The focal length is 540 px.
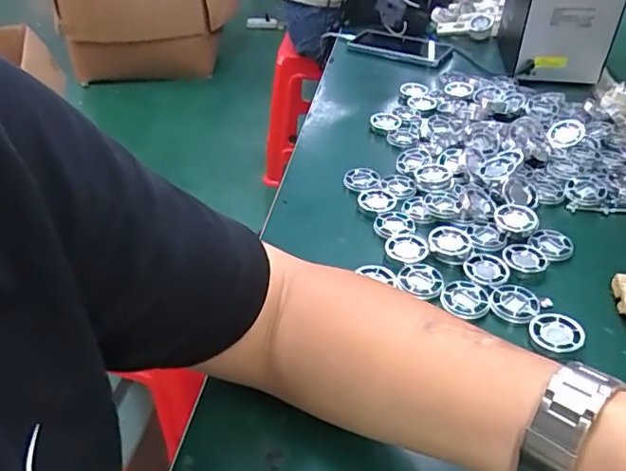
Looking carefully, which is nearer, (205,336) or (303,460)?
(205,336)

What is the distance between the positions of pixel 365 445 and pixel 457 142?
0.37 meters

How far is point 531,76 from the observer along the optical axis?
0.79 metres

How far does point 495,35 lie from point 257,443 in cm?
84.9

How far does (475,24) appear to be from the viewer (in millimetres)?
948

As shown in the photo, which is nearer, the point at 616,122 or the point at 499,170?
the point at 499,170

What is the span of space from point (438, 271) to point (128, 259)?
300 millimetres

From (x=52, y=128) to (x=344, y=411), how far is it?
0.698 ft

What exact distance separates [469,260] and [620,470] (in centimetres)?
28.9

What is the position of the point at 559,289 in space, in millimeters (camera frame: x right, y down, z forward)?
(213, 46, 468)

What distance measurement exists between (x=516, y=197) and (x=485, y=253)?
0.327 ft

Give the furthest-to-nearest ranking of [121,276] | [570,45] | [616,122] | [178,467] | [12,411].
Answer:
[570,45] → [616,122] → [178,467] → [121,276] → [12,411]

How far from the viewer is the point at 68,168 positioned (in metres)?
0.24

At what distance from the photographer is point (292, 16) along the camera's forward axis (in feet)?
5.13

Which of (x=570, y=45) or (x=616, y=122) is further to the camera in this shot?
(x=570, y=45)

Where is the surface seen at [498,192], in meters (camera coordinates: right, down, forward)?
(0.192, -0.045, 0.560)

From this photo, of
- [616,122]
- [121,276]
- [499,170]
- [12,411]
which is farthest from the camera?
[616,122]

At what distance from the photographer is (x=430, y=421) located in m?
0.26

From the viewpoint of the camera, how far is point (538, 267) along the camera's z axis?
1.583ft

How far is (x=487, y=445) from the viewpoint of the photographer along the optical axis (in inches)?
9.51

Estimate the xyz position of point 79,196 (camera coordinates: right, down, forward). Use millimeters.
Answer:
(-104, -18, 240)

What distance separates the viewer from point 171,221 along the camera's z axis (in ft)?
0.93

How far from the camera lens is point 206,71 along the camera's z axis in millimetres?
2543
